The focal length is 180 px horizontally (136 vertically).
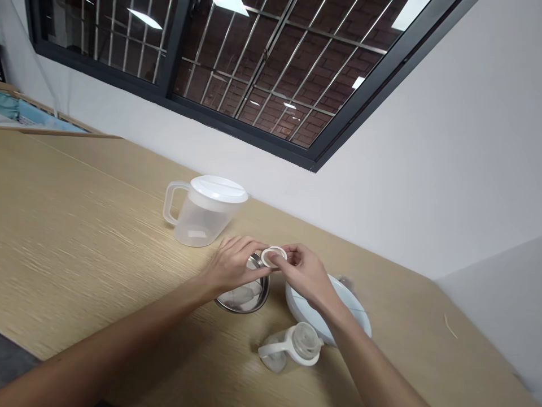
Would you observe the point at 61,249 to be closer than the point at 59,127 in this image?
Yes

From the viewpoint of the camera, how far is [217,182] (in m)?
0.371

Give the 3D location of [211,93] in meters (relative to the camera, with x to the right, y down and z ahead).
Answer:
(-0.568, -1.376, 1.582)

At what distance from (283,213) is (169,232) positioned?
0.509m

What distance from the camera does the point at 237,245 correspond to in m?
0.288

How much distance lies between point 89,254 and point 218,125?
0.781m

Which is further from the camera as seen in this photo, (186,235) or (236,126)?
(236,126)

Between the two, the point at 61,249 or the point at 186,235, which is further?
the point at 186,235

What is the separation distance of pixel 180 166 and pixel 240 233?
0.569 meters

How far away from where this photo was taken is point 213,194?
0.351m

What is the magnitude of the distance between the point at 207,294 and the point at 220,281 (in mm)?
30

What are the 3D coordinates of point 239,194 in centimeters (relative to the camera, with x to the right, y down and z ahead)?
(-7.2, -2.6, 38.5)

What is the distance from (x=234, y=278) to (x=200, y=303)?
0.212 ft

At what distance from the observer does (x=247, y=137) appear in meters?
0.778

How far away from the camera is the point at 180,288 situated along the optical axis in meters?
0.265

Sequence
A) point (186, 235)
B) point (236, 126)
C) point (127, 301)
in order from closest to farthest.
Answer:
point (127, 301)
point (186, 235)
point (236, 126)

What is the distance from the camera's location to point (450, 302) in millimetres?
809

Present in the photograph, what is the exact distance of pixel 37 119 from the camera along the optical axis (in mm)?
832

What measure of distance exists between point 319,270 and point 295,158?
647 millimetres

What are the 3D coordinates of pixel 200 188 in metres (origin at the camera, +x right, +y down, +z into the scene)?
(-0.145, -0.042, 0.342)

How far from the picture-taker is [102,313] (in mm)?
234

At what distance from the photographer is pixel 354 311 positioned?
0.421 metres

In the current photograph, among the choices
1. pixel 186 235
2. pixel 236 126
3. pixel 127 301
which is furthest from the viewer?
pixel 236 126
